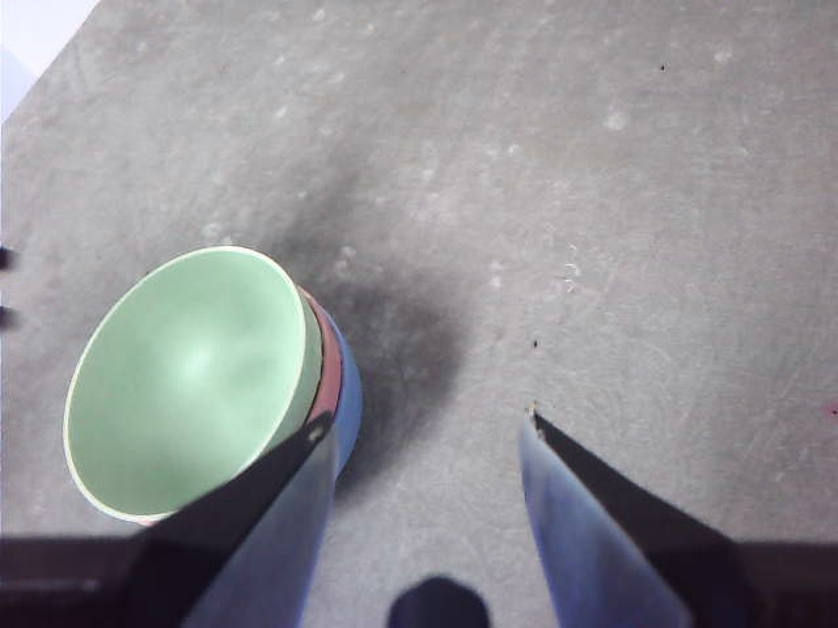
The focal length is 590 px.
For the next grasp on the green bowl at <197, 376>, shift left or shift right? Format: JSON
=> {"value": "left"}
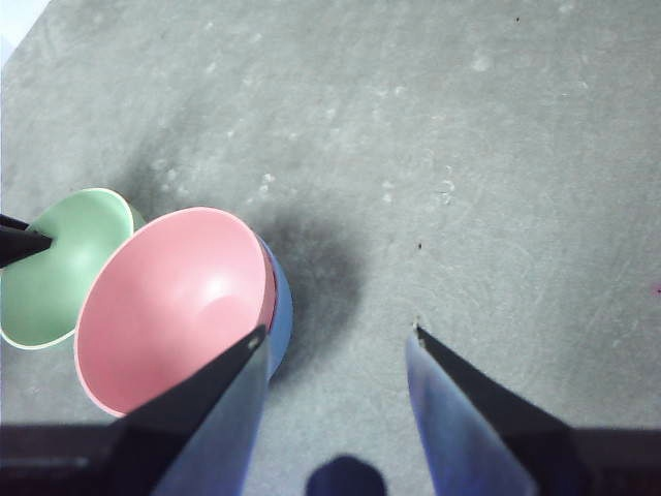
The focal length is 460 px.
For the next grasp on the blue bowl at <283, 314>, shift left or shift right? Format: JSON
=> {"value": "left"}
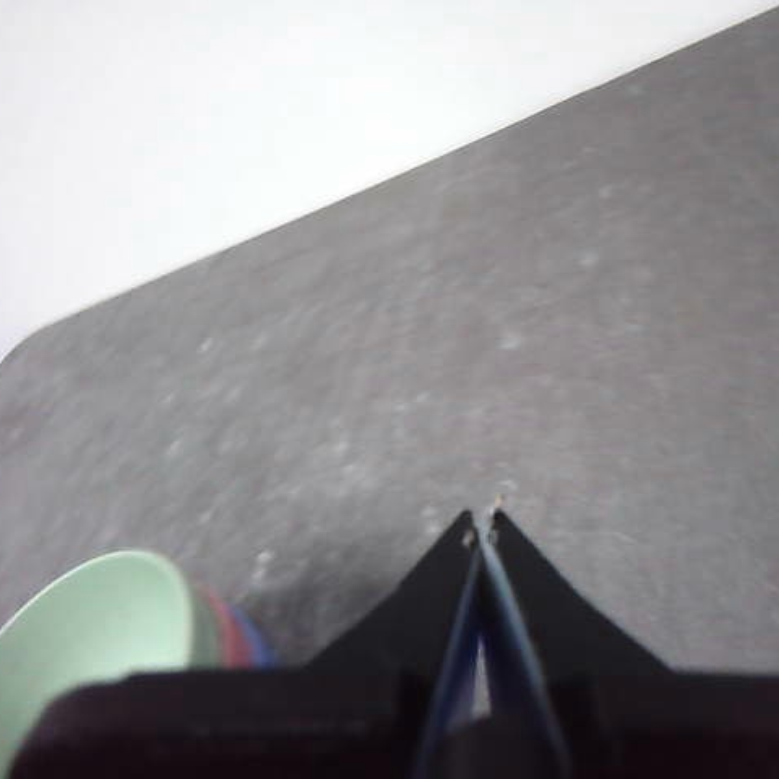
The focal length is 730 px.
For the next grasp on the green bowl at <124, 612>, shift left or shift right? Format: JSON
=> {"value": "left"}
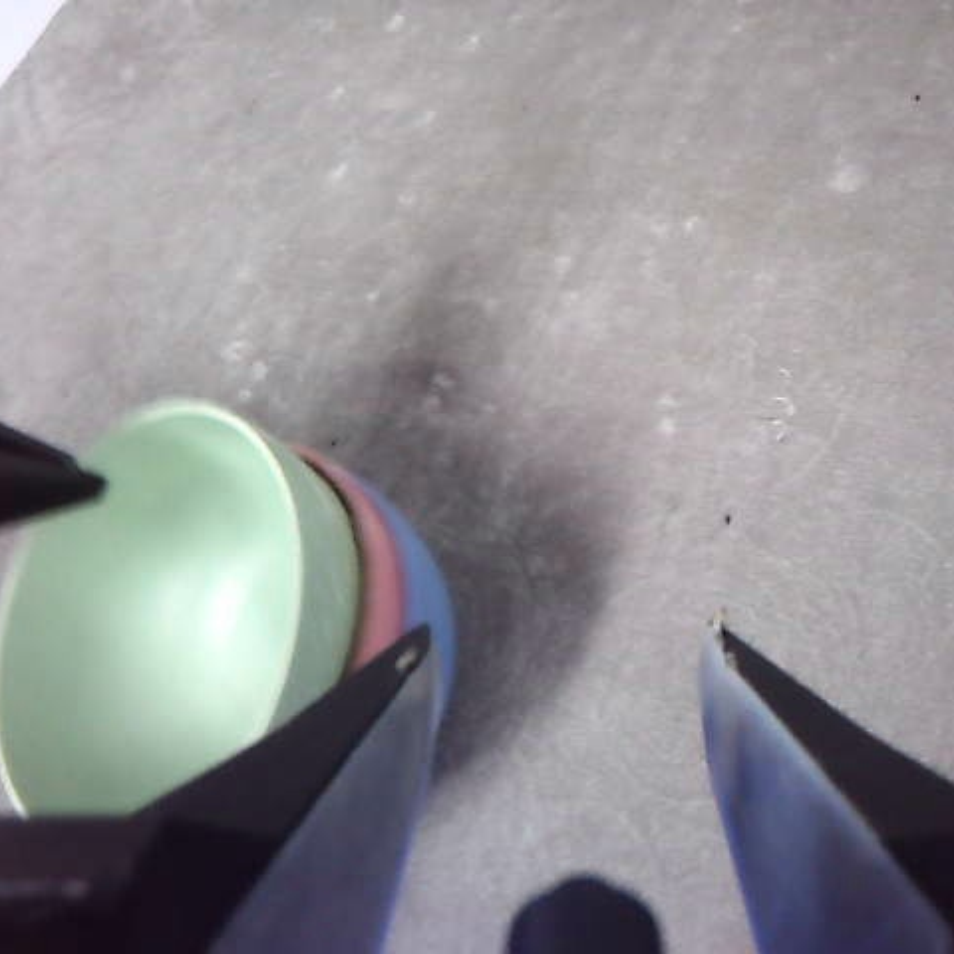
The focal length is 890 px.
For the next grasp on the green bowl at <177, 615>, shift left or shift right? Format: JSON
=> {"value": "left"}
